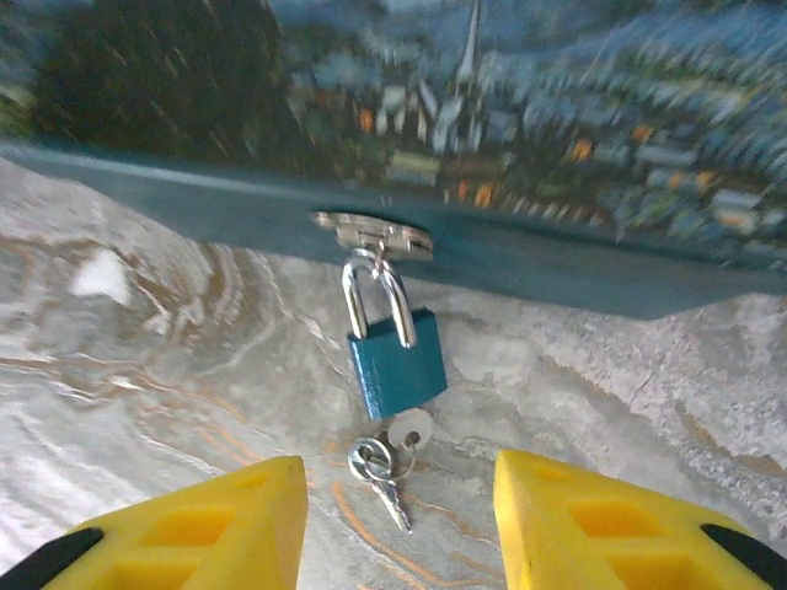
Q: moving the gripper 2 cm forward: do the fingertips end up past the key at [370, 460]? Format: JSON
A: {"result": false}
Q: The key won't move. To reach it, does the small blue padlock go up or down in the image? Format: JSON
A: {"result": "down"}
